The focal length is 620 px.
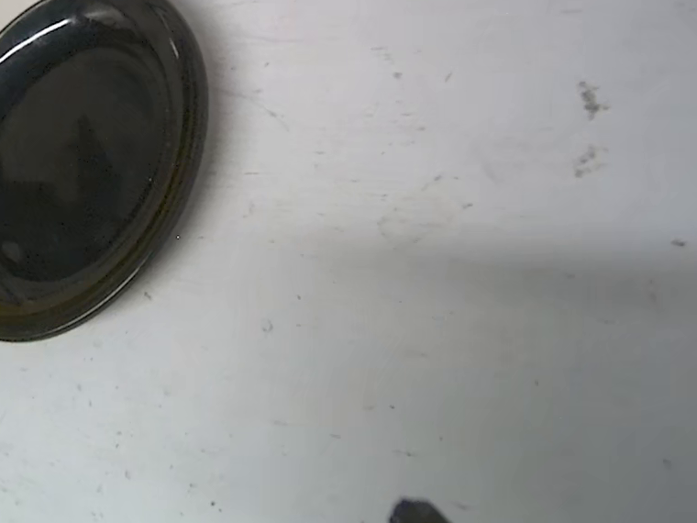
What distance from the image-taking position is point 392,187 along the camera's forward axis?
207 mm

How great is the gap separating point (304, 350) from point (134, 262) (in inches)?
2.43

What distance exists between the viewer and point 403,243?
20.2 centimetres

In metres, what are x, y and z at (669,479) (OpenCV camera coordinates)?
(0.067, 0.044, 0.175)

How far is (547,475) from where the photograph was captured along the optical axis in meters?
0.180

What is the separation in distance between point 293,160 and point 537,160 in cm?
7.3

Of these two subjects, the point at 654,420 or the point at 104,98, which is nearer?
the point at 654,420

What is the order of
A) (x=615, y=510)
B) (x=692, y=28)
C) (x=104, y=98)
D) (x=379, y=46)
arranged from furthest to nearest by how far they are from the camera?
(x=104, y=98) → (x=379, y=46) → (x=692, y=28) → (x=615, y=510)

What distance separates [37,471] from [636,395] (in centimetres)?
18.5

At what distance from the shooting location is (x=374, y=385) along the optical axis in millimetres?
194

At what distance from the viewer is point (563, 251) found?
192 mm

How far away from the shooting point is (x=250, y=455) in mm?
197

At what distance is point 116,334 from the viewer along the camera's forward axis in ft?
0.721

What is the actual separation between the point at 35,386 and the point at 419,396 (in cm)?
14.1

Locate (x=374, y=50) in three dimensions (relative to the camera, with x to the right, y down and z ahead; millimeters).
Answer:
(8, -68, 220)

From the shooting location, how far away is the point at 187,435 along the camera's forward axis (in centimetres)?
20.4

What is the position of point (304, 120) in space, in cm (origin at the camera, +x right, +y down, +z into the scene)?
(-1.6, -4.7, 22.1)

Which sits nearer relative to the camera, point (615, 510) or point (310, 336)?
point (615, 510)

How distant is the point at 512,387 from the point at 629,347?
0.028m

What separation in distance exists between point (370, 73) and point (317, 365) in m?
0.093

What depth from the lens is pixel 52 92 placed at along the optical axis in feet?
0.826

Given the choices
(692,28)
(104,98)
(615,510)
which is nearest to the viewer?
(615,510)

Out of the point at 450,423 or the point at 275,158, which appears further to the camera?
the point at 275,158
